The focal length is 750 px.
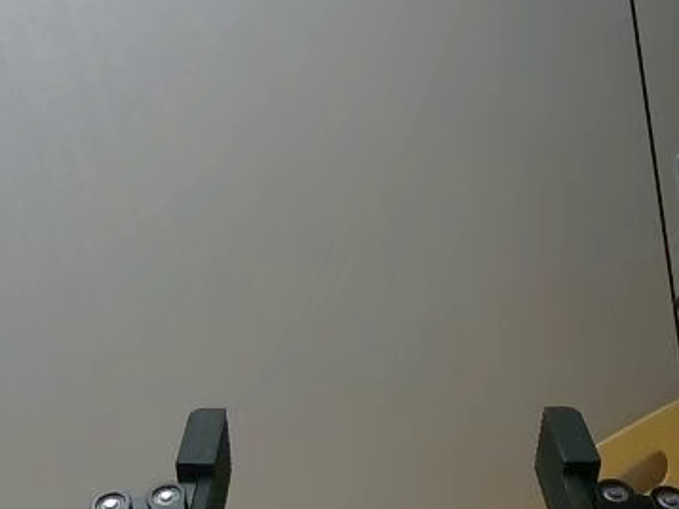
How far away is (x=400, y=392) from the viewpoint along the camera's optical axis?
1.567 feet

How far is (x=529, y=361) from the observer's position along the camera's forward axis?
52.8 cm

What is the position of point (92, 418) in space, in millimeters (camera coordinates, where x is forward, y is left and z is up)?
(390, 129, -86)

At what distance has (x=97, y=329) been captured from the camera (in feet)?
1.28

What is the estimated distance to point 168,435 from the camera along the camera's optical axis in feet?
1.34

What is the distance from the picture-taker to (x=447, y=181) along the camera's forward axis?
0.49m

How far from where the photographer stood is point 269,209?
43.1 centimetres

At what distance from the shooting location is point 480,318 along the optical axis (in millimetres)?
505

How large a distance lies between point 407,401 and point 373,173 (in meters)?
0.15

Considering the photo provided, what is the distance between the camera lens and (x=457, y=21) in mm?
484

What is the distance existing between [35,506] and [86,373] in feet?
0.24

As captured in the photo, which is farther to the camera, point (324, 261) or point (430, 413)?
point (430, 413)

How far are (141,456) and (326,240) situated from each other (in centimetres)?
16.1

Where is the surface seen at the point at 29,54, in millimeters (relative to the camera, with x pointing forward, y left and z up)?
(370, 150, 97)

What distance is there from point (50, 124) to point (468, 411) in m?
0.32

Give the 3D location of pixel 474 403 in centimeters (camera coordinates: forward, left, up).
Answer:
(50.6, -9.3, -10.2)

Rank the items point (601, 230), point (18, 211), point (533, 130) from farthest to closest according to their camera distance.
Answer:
point (601, 230) > point (533, 130) > point (18, 211)

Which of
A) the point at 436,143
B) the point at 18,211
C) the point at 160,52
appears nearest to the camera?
the point at 18,211

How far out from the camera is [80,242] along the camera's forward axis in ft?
1.26

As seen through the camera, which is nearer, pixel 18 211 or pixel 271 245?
pixel 18 211

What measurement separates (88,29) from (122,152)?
0.06 m

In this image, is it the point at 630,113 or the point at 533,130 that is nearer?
the point at 533,130

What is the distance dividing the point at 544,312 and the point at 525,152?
0.11 m
